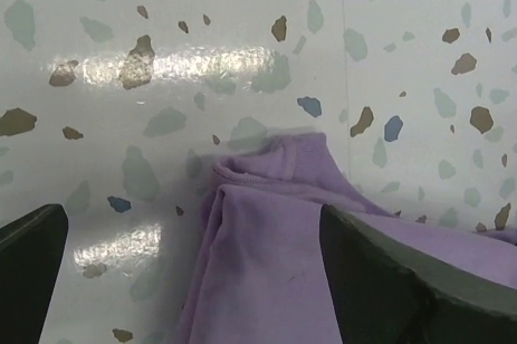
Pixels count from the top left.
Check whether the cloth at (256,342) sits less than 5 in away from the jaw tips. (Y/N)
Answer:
Y.
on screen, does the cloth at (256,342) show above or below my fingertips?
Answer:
Below.
